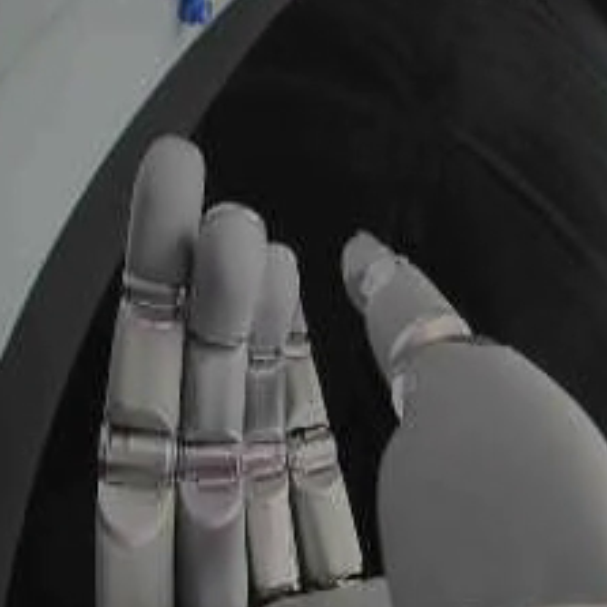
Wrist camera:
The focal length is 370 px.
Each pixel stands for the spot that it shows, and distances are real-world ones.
How distant is the spot at (592, 99) from the spot at (58, 159)?

About 212.3 cm apart.

Is the spot at (602, 230) less than 90 cm out from the lens?

No.

If I'm looking through this camera, how far away is the spot at (521, 20)?

It's 135.1 cm away.

